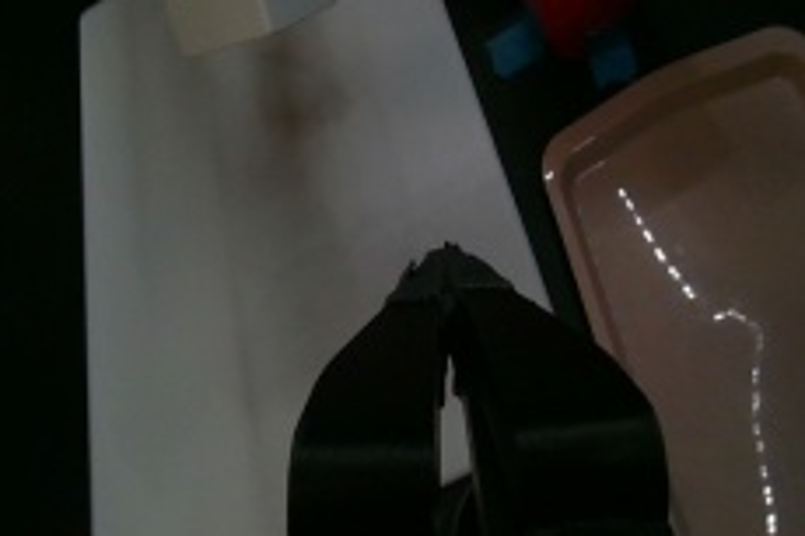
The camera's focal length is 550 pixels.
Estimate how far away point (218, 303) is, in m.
0.319
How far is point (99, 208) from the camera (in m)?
0.370
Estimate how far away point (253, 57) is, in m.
0.372
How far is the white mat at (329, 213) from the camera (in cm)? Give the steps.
True span ≈ 26.7 cm
Edges: (84, 301), (496, 154)
Span in the image = √((496 − 84)² + (301 − 154)²) = 437 px
Distance = focal length × true span ÷ span in the image = 550 × 26.7 ÷ 437 = 33.6 cm
